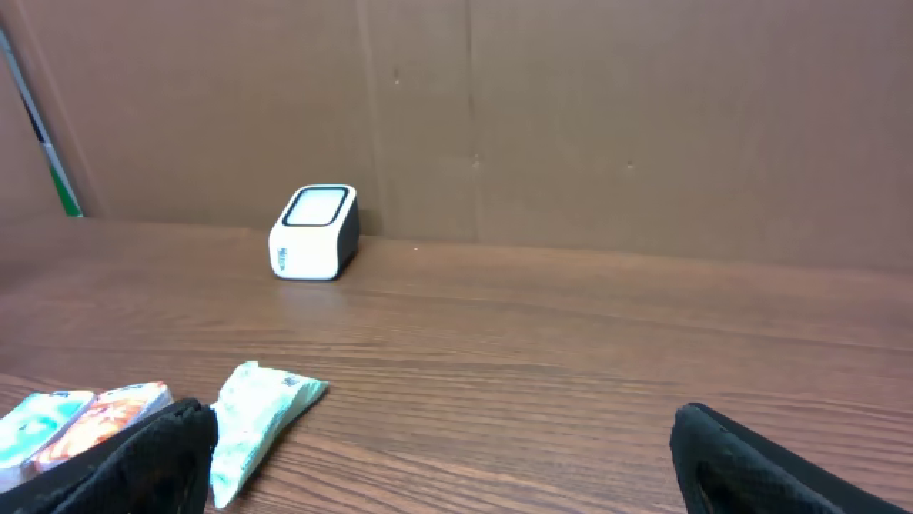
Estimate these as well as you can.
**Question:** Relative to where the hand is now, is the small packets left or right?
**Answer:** Pretty sure it's left.

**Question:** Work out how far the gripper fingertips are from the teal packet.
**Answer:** I estimate 0.286 m.

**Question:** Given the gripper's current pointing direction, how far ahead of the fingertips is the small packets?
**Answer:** 0.179 m or so.

